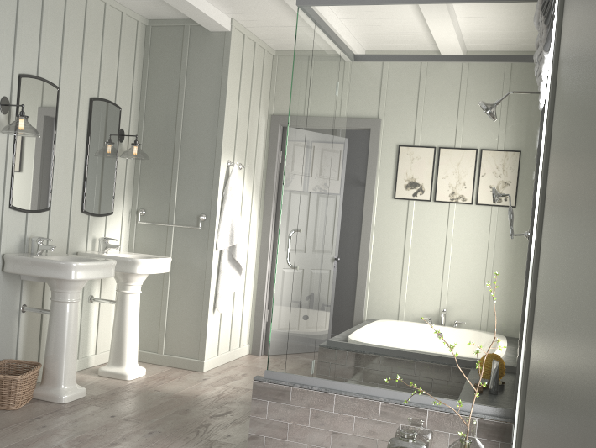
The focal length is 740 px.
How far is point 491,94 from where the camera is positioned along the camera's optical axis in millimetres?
3435

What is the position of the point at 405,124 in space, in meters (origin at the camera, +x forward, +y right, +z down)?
(3.54, 0.50, -0.47)

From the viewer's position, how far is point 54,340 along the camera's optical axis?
180 inches

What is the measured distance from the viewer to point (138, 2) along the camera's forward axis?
551 cm

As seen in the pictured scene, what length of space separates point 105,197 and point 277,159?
178 centimetres

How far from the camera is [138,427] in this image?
419cm

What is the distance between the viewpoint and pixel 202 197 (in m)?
5.85

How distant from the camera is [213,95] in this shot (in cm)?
584

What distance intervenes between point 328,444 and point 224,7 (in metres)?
3.37

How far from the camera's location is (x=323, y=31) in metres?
3.67

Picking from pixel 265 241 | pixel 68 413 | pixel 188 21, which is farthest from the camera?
pixel 265 241

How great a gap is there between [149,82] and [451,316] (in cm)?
355

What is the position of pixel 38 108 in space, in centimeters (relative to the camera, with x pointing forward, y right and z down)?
(474, -168, -75)

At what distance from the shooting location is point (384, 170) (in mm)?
3568

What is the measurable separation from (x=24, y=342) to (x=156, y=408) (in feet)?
3.30

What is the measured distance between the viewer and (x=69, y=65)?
5.05 meters

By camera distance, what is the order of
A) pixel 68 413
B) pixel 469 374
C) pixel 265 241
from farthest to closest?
pixel 265 241, pixel 68 413, pixel 469 374

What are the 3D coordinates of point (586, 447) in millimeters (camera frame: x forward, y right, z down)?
(378, 144, 112)

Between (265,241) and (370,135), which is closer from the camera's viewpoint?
(370,135)

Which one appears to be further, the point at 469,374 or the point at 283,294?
the point at 283,294

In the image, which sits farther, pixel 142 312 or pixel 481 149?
pixel 142 312

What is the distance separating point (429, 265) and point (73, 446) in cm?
202

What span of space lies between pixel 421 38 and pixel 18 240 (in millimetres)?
2806
